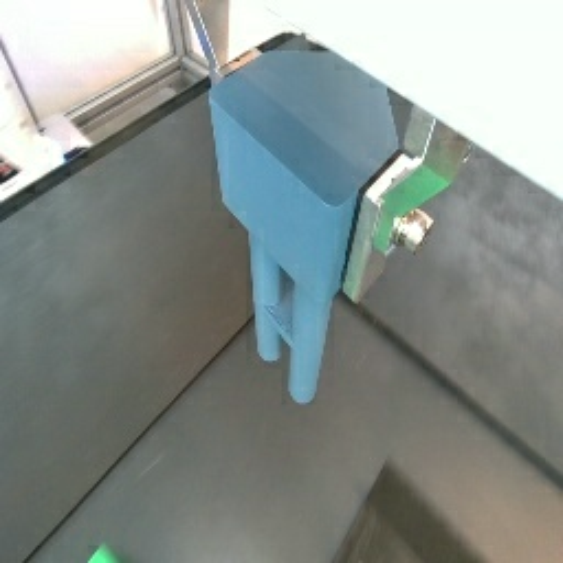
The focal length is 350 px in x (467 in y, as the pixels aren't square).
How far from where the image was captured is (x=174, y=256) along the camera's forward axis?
0.39 m

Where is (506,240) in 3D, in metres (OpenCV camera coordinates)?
(0.253, -0.035, 0.372)

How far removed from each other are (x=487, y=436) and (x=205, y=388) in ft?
1.04

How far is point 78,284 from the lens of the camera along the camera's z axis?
343 mm

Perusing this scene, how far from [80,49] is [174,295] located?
0.65m

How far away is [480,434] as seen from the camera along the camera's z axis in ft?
1.23

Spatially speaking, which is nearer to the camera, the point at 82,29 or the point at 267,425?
the point at 267,425

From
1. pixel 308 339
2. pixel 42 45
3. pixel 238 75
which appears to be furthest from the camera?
pixel 42 45

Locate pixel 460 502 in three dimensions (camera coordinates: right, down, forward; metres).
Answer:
(0.187, 0.165, 0.343)

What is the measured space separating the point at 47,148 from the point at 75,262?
0.786 feet

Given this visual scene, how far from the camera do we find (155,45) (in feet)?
2.90

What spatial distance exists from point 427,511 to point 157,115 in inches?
16.69

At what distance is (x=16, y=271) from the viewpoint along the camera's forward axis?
317 mm

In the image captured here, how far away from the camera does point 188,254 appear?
403 mm

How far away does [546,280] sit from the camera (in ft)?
1.16

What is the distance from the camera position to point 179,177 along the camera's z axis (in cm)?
39.8

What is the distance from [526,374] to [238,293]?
1.074 ft

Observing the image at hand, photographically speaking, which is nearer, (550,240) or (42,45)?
(550,240)

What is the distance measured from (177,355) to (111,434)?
0.09 metres

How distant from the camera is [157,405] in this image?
1.260 ft

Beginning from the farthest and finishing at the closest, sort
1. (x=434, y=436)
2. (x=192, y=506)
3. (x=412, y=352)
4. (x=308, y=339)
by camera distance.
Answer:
1. (x=412, y=352)
2. (x=434, y=436)
3. (x=192, y=506)
4. (x=308, y=339)

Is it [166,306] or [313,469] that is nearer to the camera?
[313,469]

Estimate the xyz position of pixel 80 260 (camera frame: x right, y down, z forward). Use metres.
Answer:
(-0.196, -0.018, 0.344)
